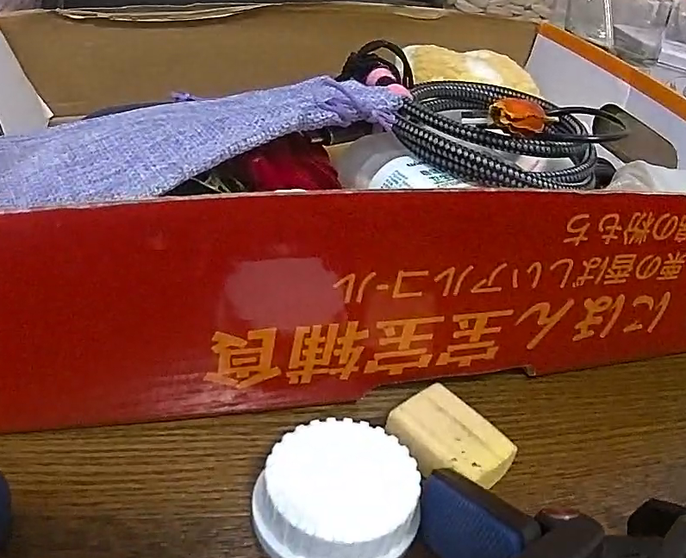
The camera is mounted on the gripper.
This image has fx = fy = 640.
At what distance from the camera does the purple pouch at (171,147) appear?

203 mm

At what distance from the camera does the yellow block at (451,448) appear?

164 mm

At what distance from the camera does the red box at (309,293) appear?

154 mm

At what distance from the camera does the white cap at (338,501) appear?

138 mm

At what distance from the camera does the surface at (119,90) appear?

331 mm

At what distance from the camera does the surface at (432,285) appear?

165 mm

